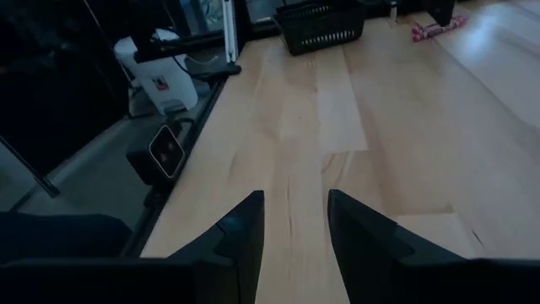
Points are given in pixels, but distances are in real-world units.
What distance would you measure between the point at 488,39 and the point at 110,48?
2.668 meters

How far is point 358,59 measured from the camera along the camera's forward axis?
1.366ft

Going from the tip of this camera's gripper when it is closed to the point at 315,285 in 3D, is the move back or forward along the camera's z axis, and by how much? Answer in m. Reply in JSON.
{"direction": "forward", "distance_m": 0.064}

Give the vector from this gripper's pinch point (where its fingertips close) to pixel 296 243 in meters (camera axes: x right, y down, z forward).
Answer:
(0.007, 0.047, 0.090)

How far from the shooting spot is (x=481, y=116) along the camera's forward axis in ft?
0.861

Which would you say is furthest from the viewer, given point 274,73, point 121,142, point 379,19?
point 121,142

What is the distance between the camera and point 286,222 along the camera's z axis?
21.5 cm

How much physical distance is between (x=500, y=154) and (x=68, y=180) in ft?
7.357

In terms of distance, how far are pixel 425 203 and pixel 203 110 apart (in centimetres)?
30.3

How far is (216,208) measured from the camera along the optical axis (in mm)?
243

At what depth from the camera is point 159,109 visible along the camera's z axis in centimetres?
229.0

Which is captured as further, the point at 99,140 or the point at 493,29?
the point at 99,140

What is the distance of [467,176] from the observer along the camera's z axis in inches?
8.41

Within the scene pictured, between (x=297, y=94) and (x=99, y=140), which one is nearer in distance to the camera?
(x=297, y=94)

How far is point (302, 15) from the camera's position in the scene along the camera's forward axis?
541 mm

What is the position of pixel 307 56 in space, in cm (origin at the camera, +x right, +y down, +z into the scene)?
(6.1, -16.8, 47.0)

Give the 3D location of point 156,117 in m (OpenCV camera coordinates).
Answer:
(-0.959, -0.298, 2.267)

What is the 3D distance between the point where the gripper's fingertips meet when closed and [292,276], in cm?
9.5

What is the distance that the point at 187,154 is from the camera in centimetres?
31.3

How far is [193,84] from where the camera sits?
7.350 ft

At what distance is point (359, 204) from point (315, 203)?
138mm

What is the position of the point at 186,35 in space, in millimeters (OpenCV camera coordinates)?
(-204, -281, 651)

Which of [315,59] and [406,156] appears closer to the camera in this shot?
[406,156]

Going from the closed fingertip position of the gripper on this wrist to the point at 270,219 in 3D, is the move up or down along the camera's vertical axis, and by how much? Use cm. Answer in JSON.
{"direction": "down", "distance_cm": 3.4}

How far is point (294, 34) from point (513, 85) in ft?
1.003

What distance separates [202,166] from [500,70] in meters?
0.359

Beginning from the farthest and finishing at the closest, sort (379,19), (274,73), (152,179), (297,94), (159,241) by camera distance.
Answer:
(379,19)
(274,73)
(297,94)
(152,179)
(159,241)
